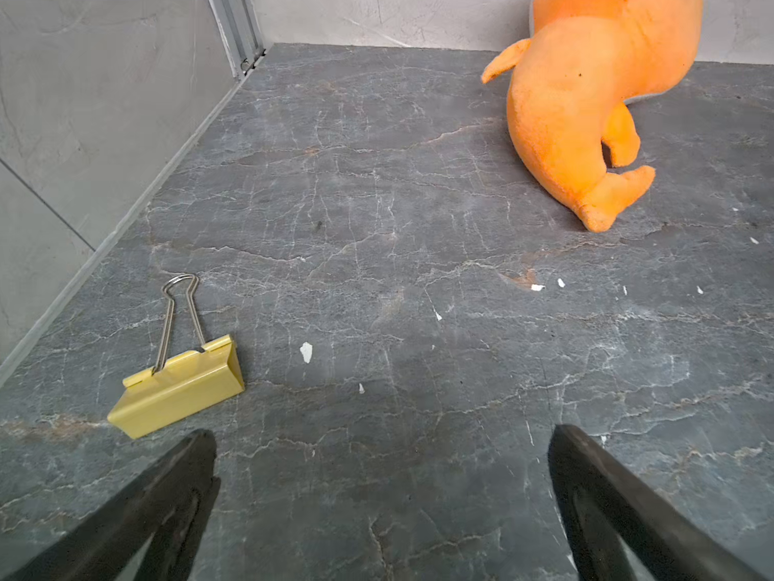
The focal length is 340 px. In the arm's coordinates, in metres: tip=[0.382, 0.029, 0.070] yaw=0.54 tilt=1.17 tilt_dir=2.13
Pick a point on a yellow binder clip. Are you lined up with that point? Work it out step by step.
Yellow binder clip: pixel (181, 387)
Spot straight below the gripper: (390, 492)
Gap right in the picture ≈ -0.093 m
Gap up in the picture ≈ 0.036 m
Picture right, in the arm's axes = (cos(yaw), sin(yaw)) = (cos(0.54), sin(0.54)) = (0.858, 0.514)
Picture up, in the arm's axes = (-sin(yaw), cos(yaw)) = (-0.514, 0.858)
Move = gap right × picture right + gap up × picture up = -0.093 × (0.858, 0.514) + 0.036 × (-0.514, 0.858) = (-0.098, -0.017) m
New position = tip + move = (0.382, 0.029) + (-0.098, -0.017) = (0.284, 0.012) m
Length of the move = √((-0.098)² + (-0.017)²) = 0.099 m
Lined up (within 0.02 m)? 0.099 ≥ 0.02, so no
